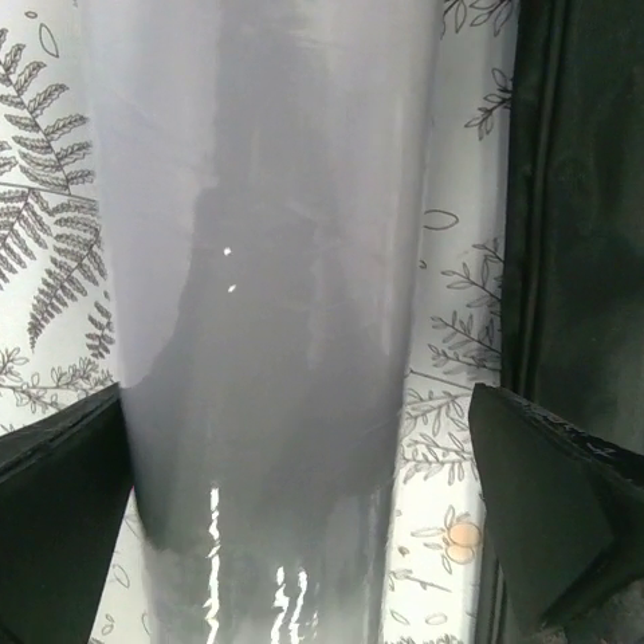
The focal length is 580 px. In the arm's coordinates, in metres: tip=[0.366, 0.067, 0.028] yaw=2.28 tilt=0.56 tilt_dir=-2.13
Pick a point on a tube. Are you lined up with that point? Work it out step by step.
Tube: at (260, 97)
Going straight down, the gripper lands at: (308, 400)
Offset right in the image ≈ -0.003 m
Offset up in the image ≈ 0.072 m
Image right, in the arm's axes = (cos(yaw), sin(yaw)) = (cos(2.28), sin(2.28)) = (-0.651, 0.759)
Image up, in the arm's axes = (-sin(yaw), cos(yaw)) = (-0.759, -0.651)
Move = offset right × image right + offset up × image up = -0.003 × (-0.651, 0.759) + 0.072 × (-0.759, -0.651) = (-0.053, -0.049) m
Goal = tip + move = (0.366, 0.067) + (-0.053, -0.049) = (0.313, 0.018) m
Distance to move = √((-0.053)² + (-0.049)²) = 0.072 m
Lined up (within 0.02 m)? 0.072 ≥ 0.02, so no
